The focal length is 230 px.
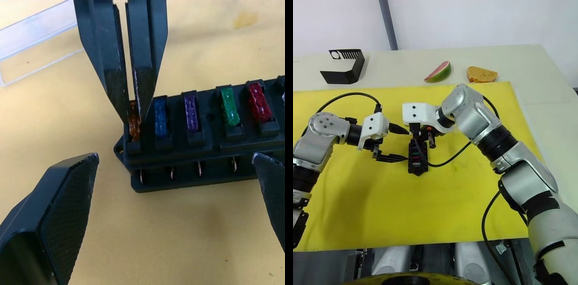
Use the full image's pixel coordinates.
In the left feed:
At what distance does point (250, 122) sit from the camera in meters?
0.107

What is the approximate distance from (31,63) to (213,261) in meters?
0.202

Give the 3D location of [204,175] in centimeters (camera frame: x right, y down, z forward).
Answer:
(3.1, 1.7, 11.8)

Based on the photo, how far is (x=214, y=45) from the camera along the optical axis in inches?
6.51

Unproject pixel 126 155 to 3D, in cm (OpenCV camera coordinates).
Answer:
(-0.7, 0.6, 11.2)

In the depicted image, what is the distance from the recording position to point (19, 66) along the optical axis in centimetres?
20.7

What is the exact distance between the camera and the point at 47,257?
61mm

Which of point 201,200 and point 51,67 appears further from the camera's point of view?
point 51,67

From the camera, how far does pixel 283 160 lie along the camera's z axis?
82 mm

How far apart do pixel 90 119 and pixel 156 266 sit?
9.8 cm

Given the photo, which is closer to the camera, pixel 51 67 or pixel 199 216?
pixel 199 216

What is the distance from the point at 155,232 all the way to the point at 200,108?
66 mm

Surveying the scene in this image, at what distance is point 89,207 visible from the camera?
0.305 ft

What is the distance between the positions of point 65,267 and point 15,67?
0.632 feet

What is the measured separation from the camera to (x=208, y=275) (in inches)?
4.03

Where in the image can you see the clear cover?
(26, 42)

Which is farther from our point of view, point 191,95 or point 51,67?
point 51,67

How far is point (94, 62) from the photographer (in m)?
0.106
